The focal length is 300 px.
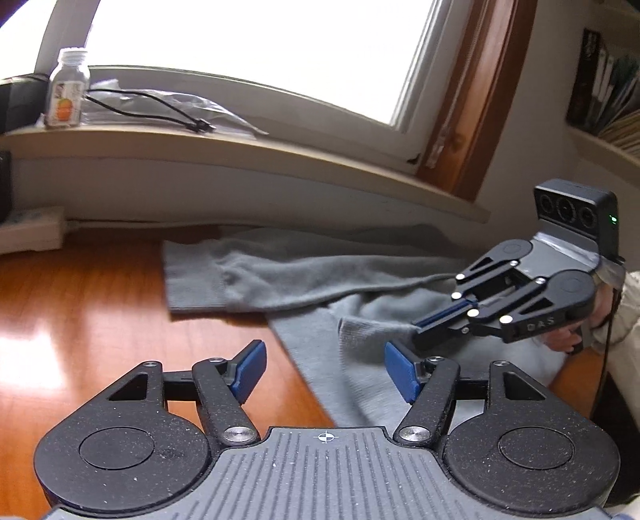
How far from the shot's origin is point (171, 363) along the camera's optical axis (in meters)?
0.17

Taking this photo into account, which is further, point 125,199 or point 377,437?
point 125,199

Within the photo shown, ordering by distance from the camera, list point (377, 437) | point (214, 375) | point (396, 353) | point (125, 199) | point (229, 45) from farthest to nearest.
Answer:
point (229, 45), point (125, 199), point (396, 353), point (214, 375), point (377, 437)

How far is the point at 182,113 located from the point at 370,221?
0.32 metres

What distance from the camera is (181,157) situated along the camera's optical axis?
0.27 metres

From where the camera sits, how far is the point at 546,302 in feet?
0.58

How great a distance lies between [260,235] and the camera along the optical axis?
32.4cm

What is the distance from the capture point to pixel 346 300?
277 millimetres

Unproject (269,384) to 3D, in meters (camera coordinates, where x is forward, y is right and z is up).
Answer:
(0.186, -0.038, -0.075)

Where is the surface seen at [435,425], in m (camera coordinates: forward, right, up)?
(0.061, 0.026, -0.037)

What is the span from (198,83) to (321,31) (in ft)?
0.73

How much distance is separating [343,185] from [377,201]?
0.340ft

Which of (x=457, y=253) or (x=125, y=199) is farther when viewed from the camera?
(x=457, y=253)

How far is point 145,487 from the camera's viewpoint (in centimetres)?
3.5

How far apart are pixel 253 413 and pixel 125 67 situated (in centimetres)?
44.0

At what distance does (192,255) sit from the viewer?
10.59 inches

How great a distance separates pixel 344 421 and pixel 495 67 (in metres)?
0.62

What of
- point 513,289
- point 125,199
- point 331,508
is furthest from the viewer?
point 125,199

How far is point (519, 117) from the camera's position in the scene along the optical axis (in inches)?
18.98

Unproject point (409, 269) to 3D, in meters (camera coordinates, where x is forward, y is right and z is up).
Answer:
(0.381, 0.111, 0.002)

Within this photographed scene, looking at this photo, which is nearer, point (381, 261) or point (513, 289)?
point (513, 289)

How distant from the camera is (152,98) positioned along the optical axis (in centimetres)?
27.3

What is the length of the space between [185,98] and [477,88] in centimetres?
51.3
